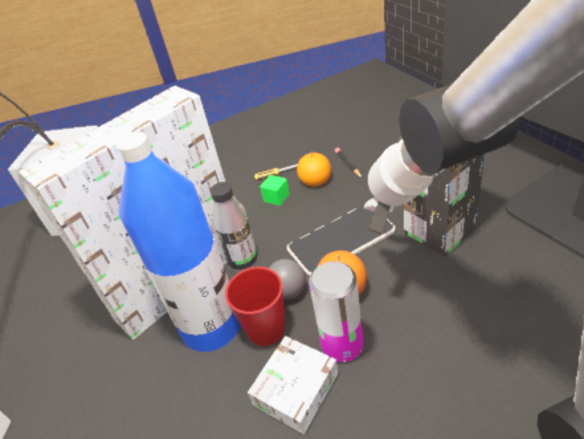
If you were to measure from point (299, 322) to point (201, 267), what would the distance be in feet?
0.581

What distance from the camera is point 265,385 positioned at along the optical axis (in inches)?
22.29

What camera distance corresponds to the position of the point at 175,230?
50.4 cm

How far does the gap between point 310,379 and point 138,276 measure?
0.861 feet

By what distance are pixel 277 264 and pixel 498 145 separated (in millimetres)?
357

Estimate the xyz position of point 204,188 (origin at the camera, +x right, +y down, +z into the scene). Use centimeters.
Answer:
(-12.3, -4.3, 66.3)

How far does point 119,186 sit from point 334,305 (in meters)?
0.286

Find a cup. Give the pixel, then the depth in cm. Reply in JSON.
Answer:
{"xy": [257, 296], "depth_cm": 65.4}

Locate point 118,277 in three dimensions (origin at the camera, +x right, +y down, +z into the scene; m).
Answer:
(-0.225, 0.075, 0.616)

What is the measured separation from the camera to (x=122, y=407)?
60.7cm

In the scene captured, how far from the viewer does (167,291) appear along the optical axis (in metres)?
0.565

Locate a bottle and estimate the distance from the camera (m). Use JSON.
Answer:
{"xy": [175, 246], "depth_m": 0.516}

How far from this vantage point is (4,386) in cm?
65.5

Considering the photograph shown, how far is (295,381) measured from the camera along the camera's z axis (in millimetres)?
564

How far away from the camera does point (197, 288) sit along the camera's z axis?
56.7cm

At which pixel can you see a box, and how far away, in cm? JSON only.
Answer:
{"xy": [294, 383], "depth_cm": 56.2}

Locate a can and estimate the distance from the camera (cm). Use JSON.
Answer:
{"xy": [337, 311], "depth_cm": 53.3}

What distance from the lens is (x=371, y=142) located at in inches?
37.04
